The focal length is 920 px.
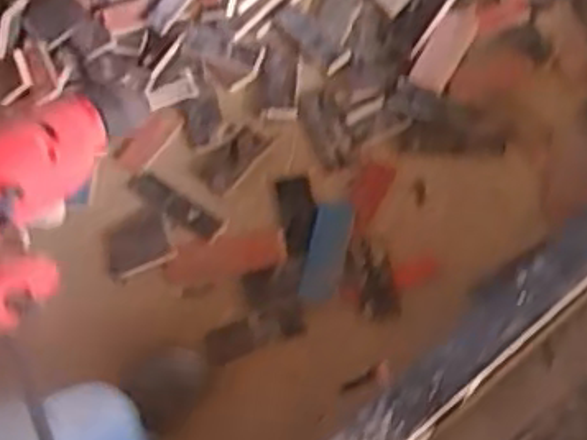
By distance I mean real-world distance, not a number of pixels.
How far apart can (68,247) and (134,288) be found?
14.3cm

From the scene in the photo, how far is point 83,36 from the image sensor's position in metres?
1.817

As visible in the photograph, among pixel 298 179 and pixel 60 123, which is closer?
pixel 60 123

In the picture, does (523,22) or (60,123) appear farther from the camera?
(523,22)

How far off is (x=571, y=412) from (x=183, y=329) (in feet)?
2.299

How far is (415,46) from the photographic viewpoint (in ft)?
5.692

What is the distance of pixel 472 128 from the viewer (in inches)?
67.51

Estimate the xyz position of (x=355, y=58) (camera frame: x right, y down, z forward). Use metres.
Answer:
(0.120, -0.307, 1.766)

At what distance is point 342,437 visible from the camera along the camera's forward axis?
1.083 metres

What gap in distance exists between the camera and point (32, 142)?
582mm

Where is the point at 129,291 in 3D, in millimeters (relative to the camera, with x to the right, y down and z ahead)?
(-295, 130, 1688)

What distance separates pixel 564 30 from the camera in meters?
1.745

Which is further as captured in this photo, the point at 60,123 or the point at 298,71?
the point at 298,71

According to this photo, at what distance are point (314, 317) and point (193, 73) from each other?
536 millimetres

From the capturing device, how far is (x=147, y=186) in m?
1.712

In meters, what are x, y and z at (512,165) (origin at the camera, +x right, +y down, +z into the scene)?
(0.400, -0.101, 1.666)

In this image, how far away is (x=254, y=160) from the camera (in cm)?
170.8

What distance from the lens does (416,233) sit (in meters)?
1.616

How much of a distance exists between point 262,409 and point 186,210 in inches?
15.34

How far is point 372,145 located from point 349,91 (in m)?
0.113

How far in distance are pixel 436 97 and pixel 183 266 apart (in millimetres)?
544
